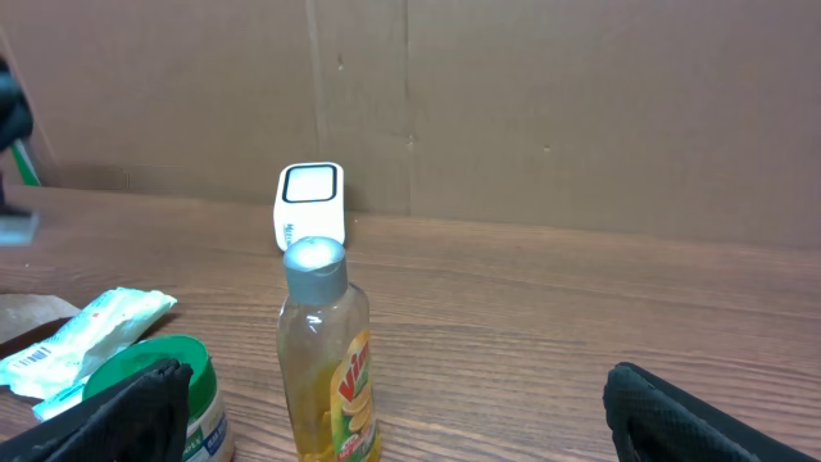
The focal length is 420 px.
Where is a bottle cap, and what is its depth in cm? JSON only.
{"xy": [314, 263], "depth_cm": 20.3}
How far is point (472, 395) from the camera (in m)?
0.33
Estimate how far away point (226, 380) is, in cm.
34.9
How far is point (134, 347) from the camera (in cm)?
26.5
